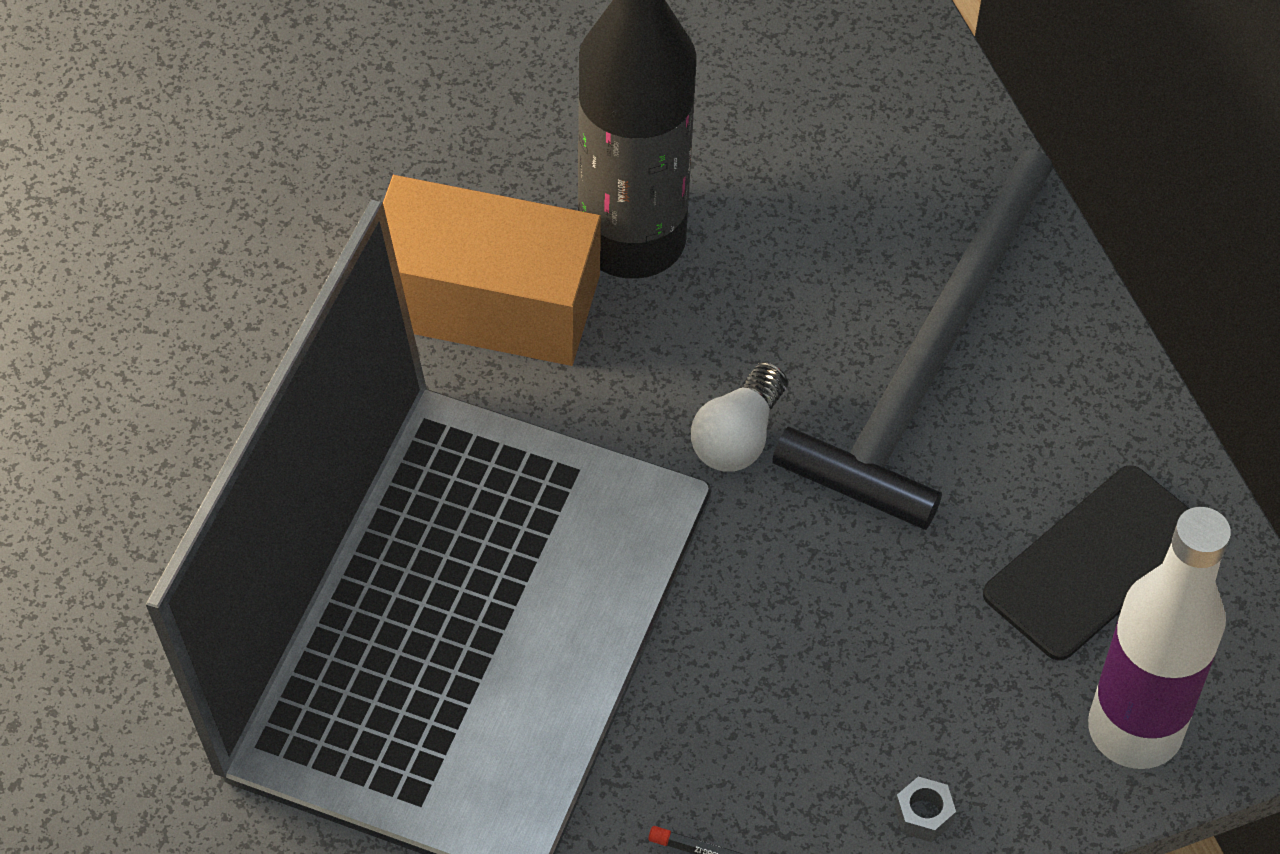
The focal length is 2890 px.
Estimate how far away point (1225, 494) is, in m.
1.909
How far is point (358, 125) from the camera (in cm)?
207.0
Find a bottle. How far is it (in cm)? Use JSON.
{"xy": [1163, 648], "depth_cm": 167.7}
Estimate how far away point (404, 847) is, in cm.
175.0
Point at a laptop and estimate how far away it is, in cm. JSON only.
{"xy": [414, 589], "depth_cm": 183.9}
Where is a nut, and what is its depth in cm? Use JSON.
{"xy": [928, 794], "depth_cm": 177.0}
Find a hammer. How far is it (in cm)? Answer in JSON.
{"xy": [918, 369], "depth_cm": 192.9}
